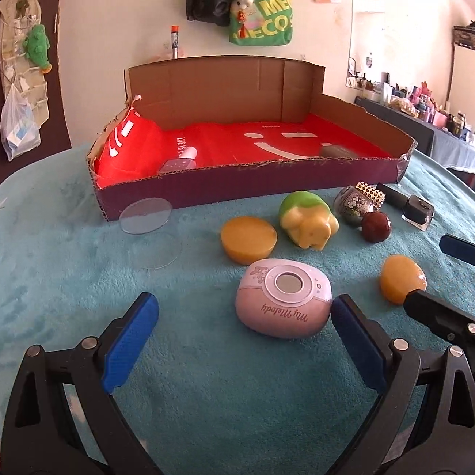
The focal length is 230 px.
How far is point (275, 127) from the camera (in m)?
0.390
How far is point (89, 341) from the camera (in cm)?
6.5
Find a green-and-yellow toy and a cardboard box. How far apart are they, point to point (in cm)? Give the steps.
Green-and-yellow toy: pixel (306, 218), depth: about 14.8 cm
Cardboard box: pixel (221, 90), depth: about 34.7 cm
Difference across the image: about 26.1 cm
Depth difference = 34.7 - 14.8 = 19.9 cm
Distance = sqrt(difference across the image^2 + depth difference^2) = sqrt(26.1^2 + 19.9^2) = 32.8 cm
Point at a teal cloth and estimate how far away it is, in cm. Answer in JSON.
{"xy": [215, 396], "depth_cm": 8.5}
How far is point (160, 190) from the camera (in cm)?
17.0
